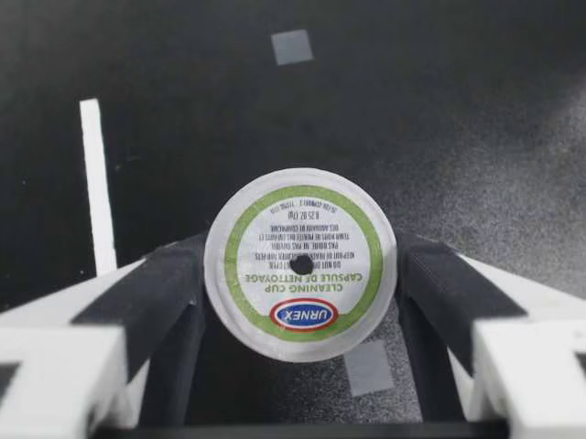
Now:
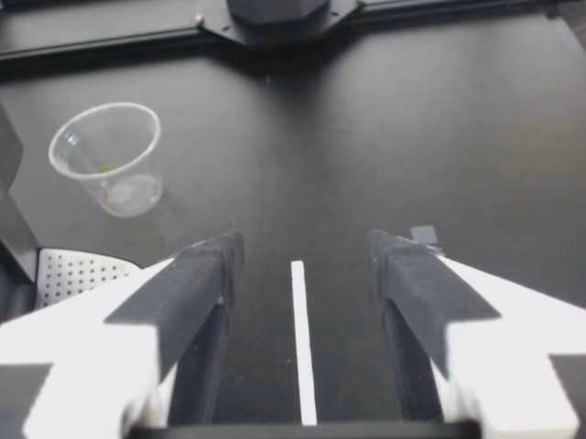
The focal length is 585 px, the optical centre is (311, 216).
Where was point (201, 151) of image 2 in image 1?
out of view
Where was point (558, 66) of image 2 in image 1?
out of view
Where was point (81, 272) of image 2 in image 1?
out of view
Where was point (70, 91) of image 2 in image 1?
out of view
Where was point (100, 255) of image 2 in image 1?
out of view
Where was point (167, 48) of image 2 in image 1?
out of view
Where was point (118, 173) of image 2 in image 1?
out of view
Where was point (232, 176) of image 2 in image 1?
out of view
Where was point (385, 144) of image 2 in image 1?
out of view
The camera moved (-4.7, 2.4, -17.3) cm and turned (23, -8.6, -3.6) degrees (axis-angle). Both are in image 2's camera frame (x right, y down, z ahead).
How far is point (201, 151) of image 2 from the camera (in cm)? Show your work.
Same point in image 1: out of view, so can't triangulate
Depth by eye ≈ 56.1 cm
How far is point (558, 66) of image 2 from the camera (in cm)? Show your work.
Same point in image 1: out of view, so can't triangulate
Depth by eye ≈ 59.5 cm
